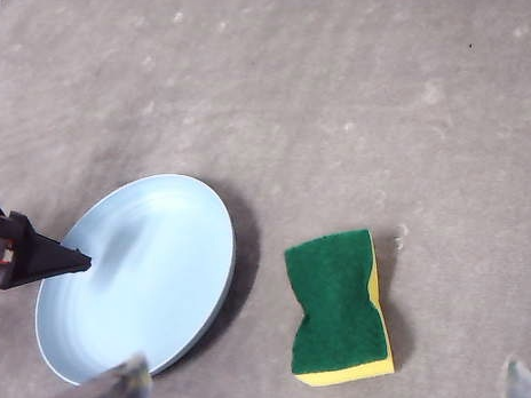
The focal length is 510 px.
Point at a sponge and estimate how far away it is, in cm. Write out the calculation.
Location: (341, 340)
Edge pixels: (321, 238), (345, 381)
Apparent size = √((345 − 321)² + (381 − 238)²) = 145 px
True size ≈ 10.3 cm
Distance from the camera = focal length × true size / apparent size = 510 × 10.3 / 145 = 36.2 cm
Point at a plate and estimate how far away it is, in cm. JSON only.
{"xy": [156, 238], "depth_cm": 47.7}
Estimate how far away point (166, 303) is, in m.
0.440
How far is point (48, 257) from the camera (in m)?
0.420
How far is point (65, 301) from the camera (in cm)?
47.3
